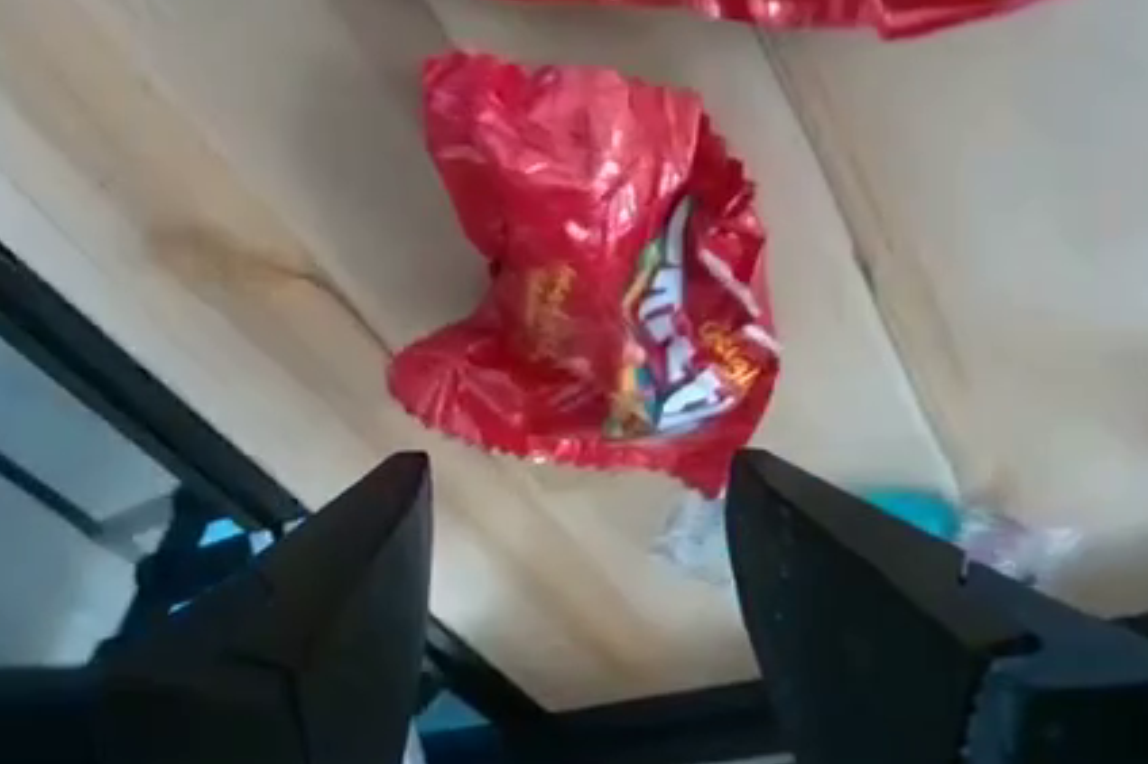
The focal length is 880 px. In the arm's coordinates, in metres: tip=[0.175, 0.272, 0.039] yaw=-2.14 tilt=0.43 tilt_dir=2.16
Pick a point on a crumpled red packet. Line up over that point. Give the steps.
Crumpled red packet: pixel (594, 283)
Spot straight below the gripper: (613, 360)
Gap right in the picture ≈ -0.004 m
Gap up in the picture ≈ 0.014 m
Picture right, in the arm's axes = (cos(yaw), sin(yaw)) = (cos(-2.14), sin(-2.14)) = (-0.539, -0.842)
Picture up, in the arm's axes = (-sin(yaw), cos(yaw)) = (0.842, -0.539)
Move = gap right × picture right + gap up × picture up = -0.004 × (-0.539, -0.842) + 0.014 × (0.842, -0.539) = (0.014, -0.004) m
Goal = tip + move = (0.175, 0.272) + (0.014, -0.004) = (0.189, 0.268) m
Length of the move = √(0.014² + (-0.004)²) = 0.015 m
Lined up to begin with (within 0.02 m)? 0.015 < 0.02, so yes
